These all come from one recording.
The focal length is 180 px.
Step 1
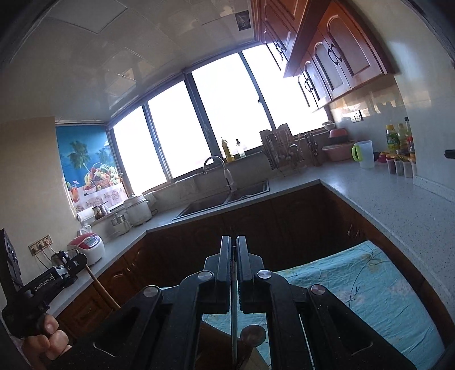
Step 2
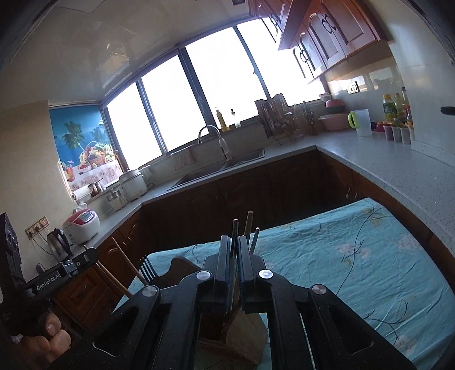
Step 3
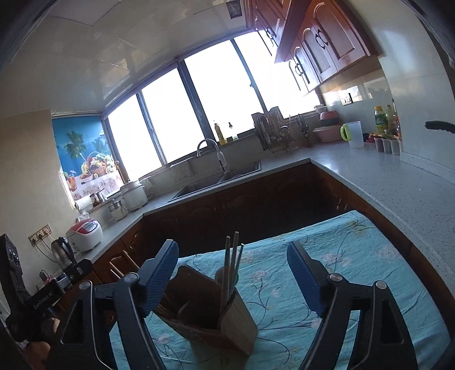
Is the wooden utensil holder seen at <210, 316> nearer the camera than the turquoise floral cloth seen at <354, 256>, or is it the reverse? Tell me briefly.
The wooden utensil holder.

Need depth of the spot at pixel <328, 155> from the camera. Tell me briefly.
96 cm or so.

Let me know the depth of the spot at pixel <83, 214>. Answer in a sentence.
That's 121 cm.

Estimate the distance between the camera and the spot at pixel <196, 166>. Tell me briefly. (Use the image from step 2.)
Estimated at 173 cm.

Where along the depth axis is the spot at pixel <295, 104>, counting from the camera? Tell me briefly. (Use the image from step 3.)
Maybe 157 cm.

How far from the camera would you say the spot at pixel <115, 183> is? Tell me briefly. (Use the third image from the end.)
Maybe 193 cm.

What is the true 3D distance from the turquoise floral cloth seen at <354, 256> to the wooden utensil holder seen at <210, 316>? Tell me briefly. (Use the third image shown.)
About 34 cm apart.

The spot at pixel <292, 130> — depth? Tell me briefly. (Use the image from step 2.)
Maybe 131 cm.

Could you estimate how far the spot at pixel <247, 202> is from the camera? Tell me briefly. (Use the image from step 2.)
121 cm.

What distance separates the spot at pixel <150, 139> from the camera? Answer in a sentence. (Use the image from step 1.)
It's about 193 cm away.

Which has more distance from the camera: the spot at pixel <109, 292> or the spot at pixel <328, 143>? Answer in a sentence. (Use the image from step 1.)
The spot at pixel <328, 143> is more distant.

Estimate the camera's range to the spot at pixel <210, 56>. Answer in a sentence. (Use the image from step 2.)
It's about 144 cm away.

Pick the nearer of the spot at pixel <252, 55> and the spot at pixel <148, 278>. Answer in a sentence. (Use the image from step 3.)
The spot at pixel <148, 278> is nearer.

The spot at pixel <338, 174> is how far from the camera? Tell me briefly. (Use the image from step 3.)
Maybe 64 cm.

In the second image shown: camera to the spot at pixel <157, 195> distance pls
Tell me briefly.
Somewhere near 133 cm.

